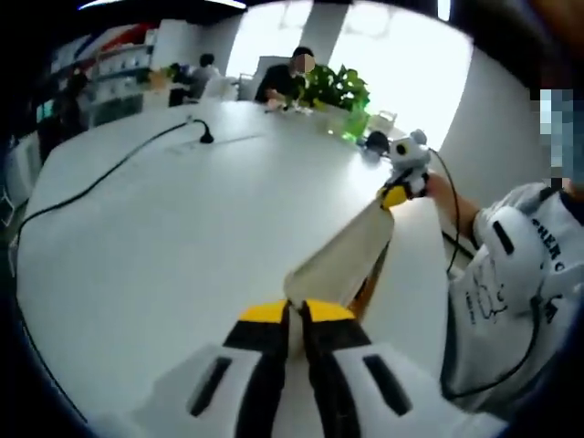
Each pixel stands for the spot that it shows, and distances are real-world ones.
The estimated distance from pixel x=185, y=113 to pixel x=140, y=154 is 44.4 centimetres.
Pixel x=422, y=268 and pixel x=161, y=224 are 39.0 centimetres apart.
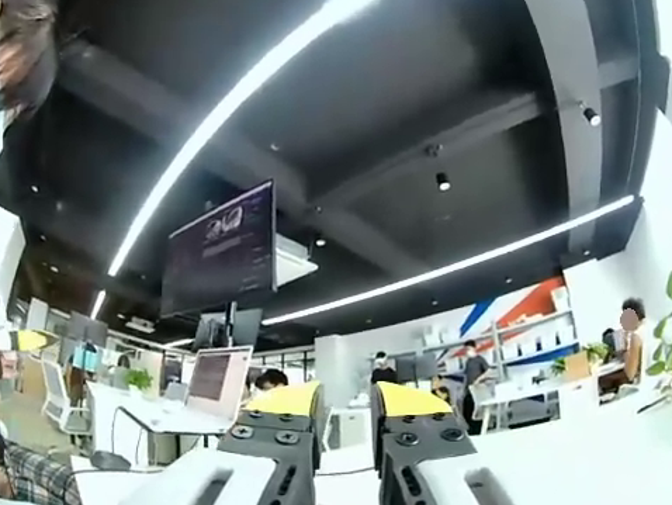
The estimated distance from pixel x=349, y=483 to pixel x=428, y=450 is 67.6 centimetres.
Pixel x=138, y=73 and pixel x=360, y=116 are 214.4 centimetres apart.
